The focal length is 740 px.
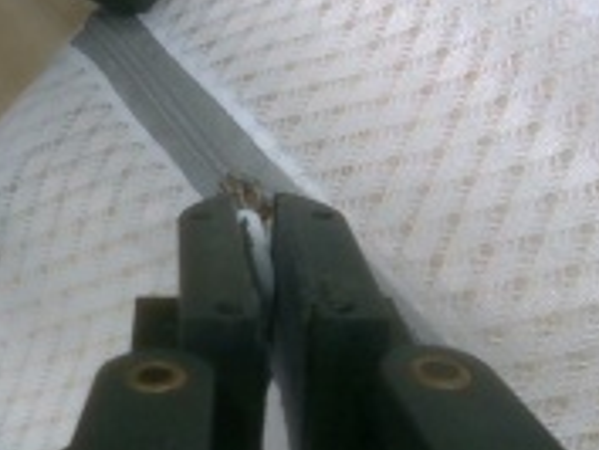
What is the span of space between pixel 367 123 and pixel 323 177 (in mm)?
13

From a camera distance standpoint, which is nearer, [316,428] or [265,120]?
[316,428]

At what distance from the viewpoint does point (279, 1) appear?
0.494ft

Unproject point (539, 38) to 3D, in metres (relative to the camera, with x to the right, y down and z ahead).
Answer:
(0.041, -0.033, 0.135)

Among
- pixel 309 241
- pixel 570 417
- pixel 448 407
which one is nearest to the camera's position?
pixel 448 407

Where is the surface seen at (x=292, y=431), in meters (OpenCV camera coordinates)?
(-0.001, 0.023, 0.085)

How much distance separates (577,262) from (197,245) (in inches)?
2.72

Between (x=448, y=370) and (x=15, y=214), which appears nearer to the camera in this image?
(x=448, y=370)

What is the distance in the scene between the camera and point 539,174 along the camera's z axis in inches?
5.21

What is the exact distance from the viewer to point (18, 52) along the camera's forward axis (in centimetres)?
17.0

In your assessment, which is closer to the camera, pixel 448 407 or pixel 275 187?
pixel 448 407

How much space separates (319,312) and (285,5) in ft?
0.30

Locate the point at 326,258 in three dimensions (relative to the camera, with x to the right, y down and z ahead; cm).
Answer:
(0.3, 0.4, 8.6)

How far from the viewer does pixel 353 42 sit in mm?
145

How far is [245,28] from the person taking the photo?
0.15m

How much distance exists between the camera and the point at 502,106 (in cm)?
13.6

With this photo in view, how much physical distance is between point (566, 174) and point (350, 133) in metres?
0.04

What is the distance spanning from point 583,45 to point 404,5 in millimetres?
32

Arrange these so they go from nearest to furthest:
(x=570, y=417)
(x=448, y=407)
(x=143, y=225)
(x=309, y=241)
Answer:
(x=448, y=407)
(x=309, y=241)
(x=570, y=417)
(x=143, y=225)

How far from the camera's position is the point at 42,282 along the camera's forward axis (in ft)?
0.49

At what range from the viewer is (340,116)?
14.3cm

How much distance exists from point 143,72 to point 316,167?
4.4 centimetres

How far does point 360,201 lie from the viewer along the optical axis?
14.0 centimetres
